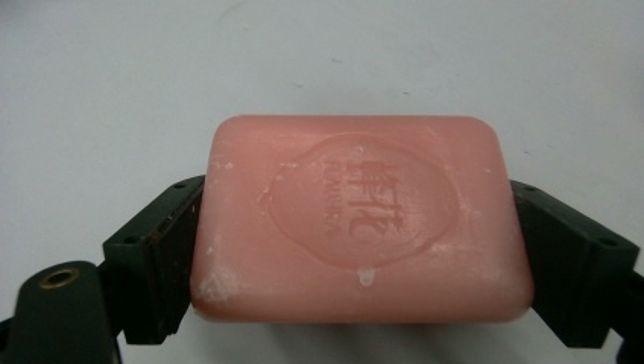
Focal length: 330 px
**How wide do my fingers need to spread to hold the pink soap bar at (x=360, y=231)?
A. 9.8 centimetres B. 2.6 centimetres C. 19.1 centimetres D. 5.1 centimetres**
D. 5.1 centimetres

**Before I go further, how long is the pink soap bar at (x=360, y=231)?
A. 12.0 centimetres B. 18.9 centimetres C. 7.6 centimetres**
C. 7.6 centimetres

